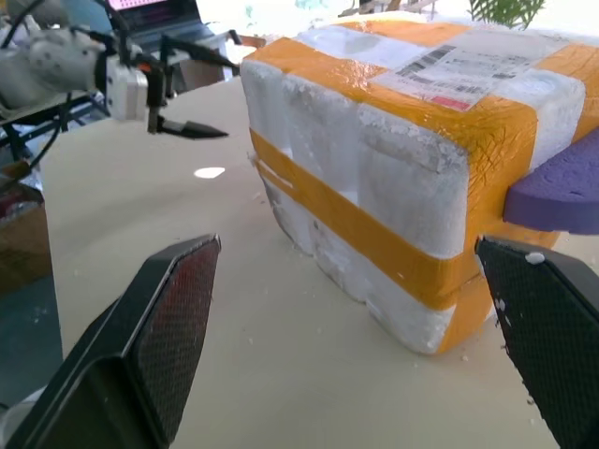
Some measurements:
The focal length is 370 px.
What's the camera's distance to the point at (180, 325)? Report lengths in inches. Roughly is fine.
3
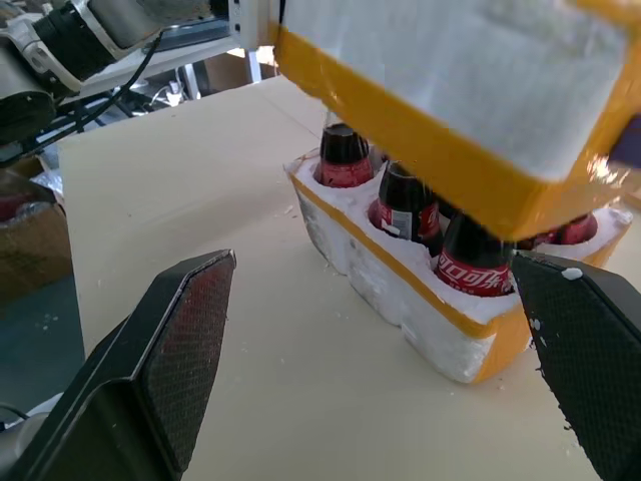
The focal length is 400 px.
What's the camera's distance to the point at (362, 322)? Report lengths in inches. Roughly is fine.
15
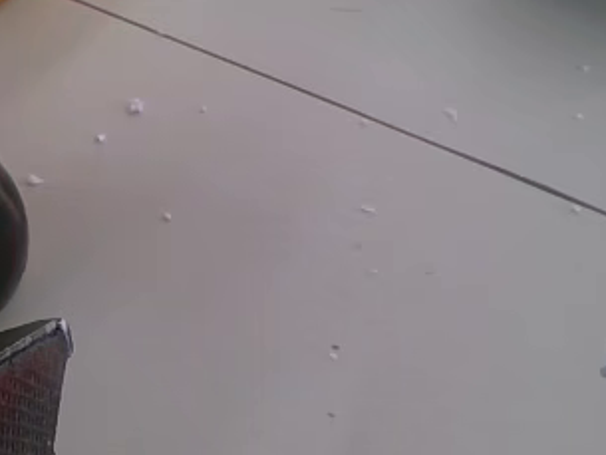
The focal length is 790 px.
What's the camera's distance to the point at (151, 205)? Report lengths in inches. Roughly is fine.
10
